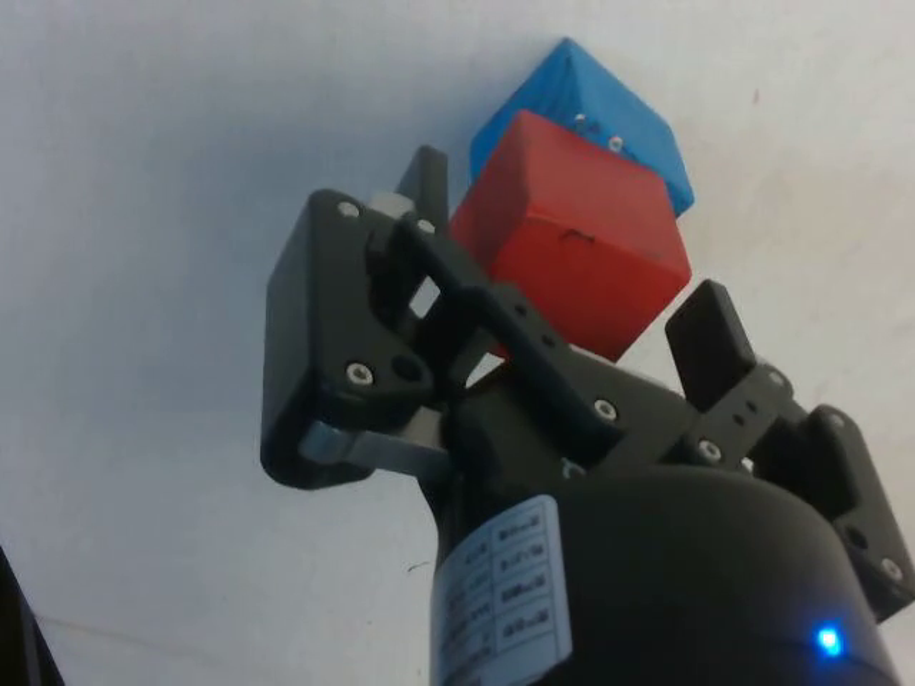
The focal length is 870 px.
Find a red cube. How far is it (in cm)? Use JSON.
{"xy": [566, 220], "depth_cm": 21.3}
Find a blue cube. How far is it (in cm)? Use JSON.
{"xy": [569, 89], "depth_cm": 25.9}
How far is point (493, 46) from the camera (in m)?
0.283
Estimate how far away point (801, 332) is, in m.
0.371
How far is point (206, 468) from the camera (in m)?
0.432
